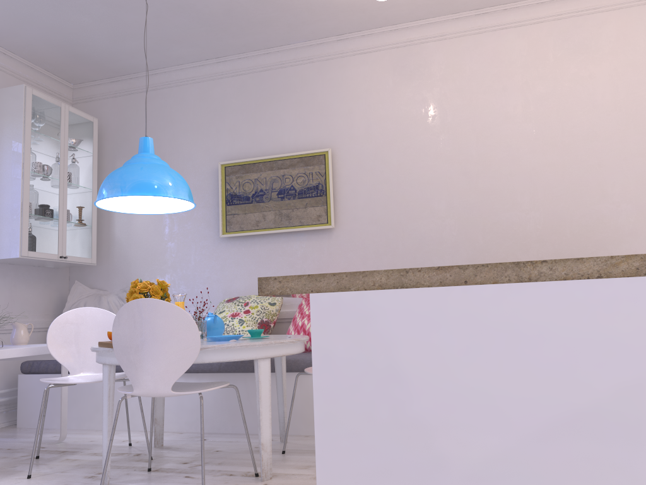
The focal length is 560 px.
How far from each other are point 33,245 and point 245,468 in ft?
8.19

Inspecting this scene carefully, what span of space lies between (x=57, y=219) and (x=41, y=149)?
55cm

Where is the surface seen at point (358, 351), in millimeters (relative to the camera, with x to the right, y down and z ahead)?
(81, 246, 1267)

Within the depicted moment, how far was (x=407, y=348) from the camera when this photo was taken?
1.24 m

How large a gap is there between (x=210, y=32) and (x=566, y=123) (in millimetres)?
2730

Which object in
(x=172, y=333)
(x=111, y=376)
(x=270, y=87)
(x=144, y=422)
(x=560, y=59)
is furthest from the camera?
(x=270, y=87)

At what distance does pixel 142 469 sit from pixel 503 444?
2244 millimetres

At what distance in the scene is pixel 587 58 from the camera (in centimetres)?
395

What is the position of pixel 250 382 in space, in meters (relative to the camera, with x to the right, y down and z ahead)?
(-0.47, 0.91, 3.63)

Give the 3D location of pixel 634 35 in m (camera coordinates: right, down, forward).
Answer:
(2.16, -1.44, 3.87)

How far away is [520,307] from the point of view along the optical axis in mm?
1176

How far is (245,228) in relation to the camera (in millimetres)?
4511

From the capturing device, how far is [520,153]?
401cm

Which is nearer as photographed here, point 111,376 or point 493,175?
point 111,376

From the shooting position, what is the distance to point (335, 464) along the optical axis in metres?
1.25

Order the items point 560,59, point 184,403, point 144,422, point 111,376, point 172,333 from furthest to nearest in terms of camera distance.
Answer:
1. point 560,59
2. point 184,403
3. point 144,422
4. point 111,376
5. point 172,333

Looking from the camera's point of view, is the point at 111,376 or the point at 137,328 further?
the point at 111,376

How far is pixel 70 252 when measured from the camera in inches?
179

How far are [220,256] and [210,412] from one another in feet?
4.51

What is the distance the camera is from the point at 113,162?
16.5 feet

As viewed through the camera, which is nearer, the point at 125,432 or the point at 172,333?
the point at 172,333

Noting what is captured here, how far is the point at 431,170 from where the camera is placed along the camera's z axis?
4.19 m

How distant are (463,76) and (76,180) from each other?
322cm
